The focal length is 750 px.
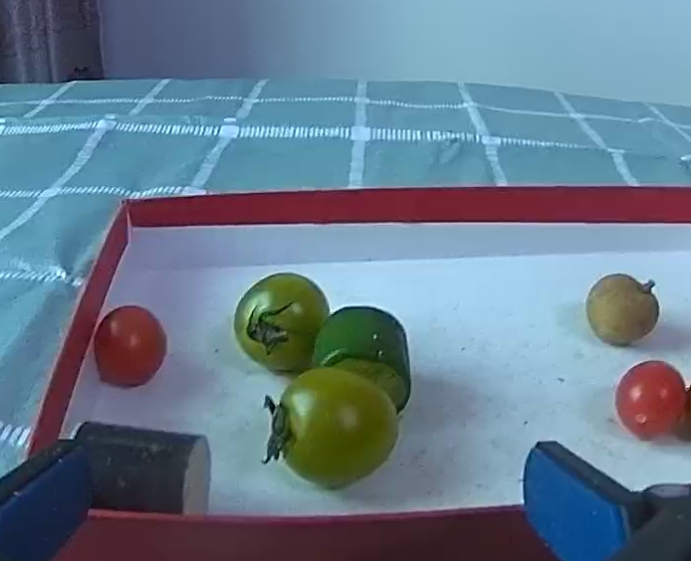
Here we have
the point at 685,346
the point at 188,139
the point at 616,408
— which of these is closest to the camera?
the point at 616,408

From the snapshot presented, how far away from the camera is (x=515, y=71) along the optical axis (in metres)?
1.143

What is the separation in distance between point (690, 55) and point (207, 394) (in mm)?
1059

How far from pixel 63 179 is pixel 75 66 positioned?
100.2 cm

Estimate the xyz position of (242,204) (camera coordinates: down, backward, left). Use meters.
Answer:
(-0.034, -0.332, 0.046)

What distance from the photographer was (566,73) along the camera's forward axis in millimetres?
1121

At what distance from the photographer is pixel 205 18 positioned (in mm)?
1245

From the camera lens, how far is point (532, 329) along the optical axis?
0.986 feet

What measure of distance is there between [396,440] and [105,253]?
13.6 cm

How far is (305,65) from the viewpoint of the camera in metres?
1.237

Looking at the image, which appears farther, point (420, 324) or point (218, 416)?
point (420, 324)

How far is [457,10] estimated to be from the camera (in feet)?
3.695

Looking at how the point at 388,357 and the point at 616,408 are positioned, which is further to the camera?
the point at 616,408

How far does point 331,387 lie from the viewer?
21.4 centimetres

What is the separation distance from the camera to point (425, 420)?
25.0 cm

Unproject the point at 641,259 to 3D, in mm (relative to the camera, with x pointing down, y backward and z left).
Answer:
(-10, -352, -149)

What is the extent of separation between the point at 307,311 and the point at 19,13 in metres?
1.138

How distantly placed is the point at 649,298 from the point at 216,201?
19.2cm

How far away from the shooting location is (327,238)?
1.109ft

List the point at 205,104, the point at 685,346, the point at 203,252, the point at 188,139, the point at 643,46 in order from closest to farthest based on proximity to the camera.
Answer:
the point at 685,346 → the point at 203,252 → the point at 188,139 → the point at 205,104 → the point at 643,46

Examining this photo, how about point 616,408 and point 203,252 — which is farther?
point 203,252

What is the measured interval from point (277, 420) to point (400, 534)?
5.4 cm

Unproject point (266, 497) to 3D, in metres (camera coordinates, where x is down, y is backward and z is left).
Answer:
(0.065, -0.215, 0.023)
